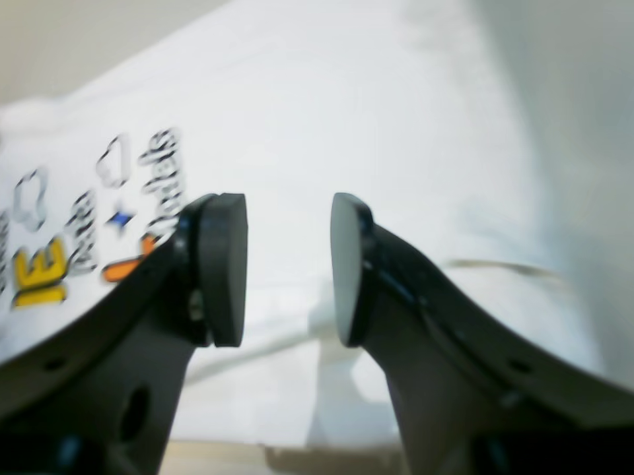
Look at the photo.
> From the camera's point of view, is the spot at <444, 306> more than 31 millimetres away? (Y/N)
Y
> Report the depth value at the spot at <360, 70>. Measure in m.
0.234
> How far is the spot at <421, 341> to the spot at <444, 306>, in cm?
0.8
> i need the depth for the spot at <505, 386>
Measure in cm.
5.2
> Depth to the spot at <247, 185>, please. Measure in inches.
9.8
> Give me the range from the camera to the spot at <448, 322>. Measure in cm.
6.5
